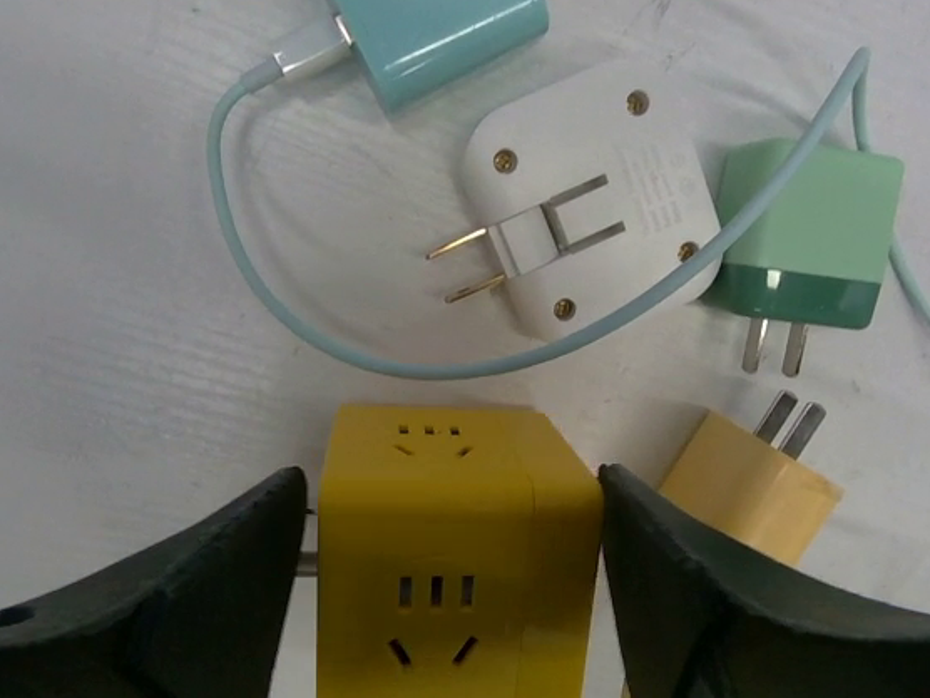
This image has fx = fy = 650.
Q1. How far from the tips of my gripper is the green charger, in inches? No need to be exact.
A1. 4 inches

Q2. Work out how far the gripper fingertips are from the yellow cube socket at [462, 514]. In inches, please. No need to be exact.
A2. 1 inch

